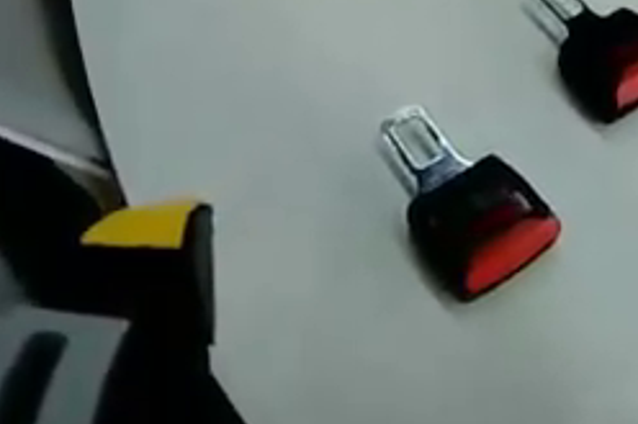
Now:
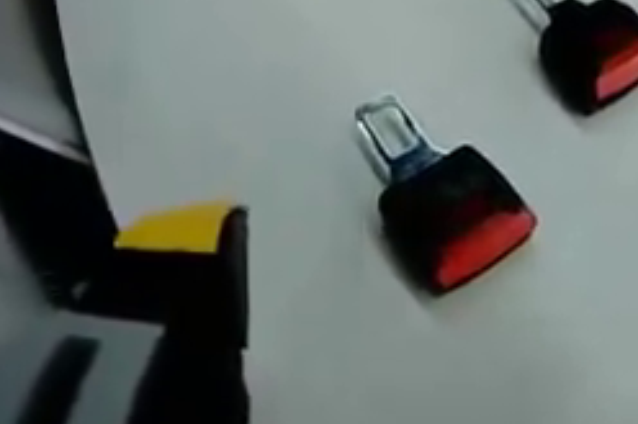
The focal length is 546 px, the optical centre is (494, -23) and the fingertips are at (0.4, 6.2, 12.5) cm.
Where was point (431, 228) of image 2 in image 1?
[459, 236]
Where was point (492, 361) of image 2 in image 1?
[518, 366]
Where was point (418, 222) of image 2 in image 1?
[445, 231]
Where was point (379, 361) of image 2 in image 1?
[408, 367]
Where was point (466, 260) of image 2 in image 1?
[494, 266]
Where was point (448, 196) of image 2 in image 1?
[475, 205]
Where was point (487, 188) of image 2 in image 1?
[513, 197]
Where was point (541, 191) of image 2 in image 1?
[564, 198]
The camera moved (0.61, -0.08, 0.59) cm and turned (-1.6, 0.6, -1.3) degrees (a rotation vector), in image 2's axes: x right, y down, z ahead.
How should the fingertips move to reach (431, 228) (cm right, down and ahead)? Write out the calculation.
Same point in image 1: (459, 236)
Lens distortion: too large to triangulate
Estimated depth ≈ 18.7 cm
Right of the camera ≈ -2.3 cm
Down from the camera ≈ 9.4 cm
Offset = (right, down, depth) − fingertips = (-2.3, 9.4, 18.7) − (0.4, 6.2, 12.5) = (-2.7, 3.2, 6.2) cm
Would the fingertips close on that exact spot? no
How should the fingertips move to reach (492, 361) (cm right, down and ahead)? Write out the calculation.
Same point in image 1: (518, 366)
Lens distortion: too large to triangulate
Estimated depth ≈ 17.6 cm
Right of the camera ≈ -0.1 cm
Down from the camera ≈ 15.1 cm
Offset = (right, down, depth) − fingertips = (-0.1, 15.1, 17.6) − (0.4, 6.2, 12.5) = (-0.5, 8.9, 5.1) cm
Would the fingertips close on that exact spot? no
